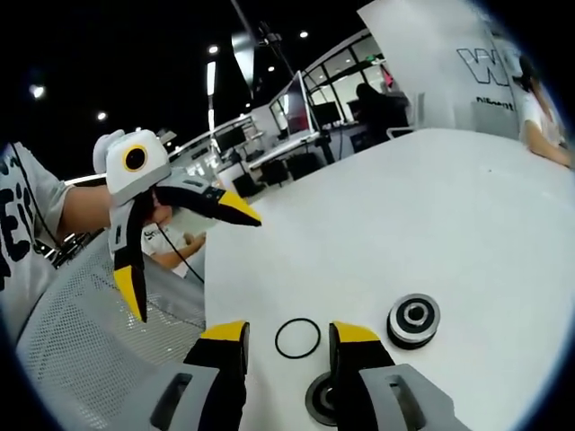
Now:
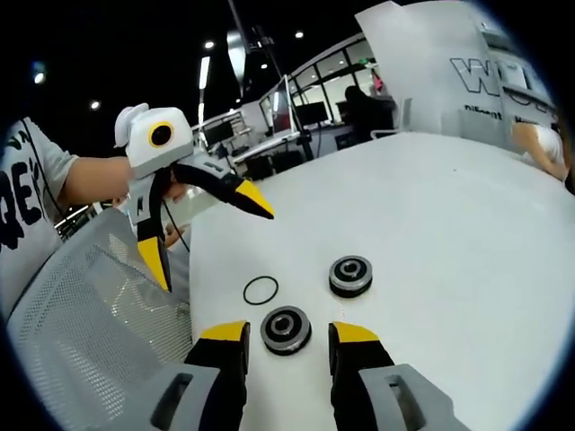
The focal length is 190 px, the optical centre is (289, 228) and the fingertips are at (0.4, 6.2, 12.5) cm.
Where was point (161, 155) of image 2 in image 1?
[138, 180]
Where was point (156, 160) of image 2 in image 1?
[134, 185]
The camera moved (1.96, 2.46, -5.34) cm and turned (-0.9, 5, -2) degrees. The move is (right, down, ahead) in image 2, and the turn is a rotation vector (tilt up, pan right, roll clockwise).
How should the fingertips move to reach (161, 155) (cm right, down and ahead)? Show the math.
In image 1: (138, 180)
Lens distortion: too large to triangulate
Estimated depth ≈ 15.2 cm
Right of the camera ≈ -13.1 cm
Down from the camera ≈ -7.4 cm
From the fingertips = (right, down, depth) - fingertips = (-13.1, -7.4, 15.2) - (0.4, 6.2, 12.5) = (-13.5, -13.6, 2.7) cm
Between the fingers? no
